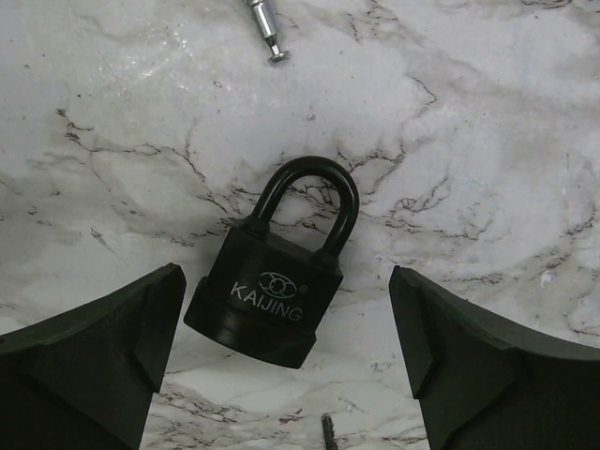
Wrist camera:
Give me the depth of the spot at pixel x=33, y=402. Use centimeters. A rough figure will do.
7 cm

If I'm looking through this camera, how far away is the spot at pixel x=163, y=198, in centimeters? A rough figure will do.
17 cm

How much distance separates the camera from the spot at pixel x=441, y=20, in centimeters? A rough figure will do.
15 cm

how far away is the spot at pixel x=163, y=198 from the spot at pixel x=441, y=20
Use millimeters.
141 mm

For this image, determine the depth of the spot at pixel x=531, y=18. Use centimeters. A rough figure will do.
15 cm

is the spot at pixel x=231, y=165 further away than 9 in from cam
No

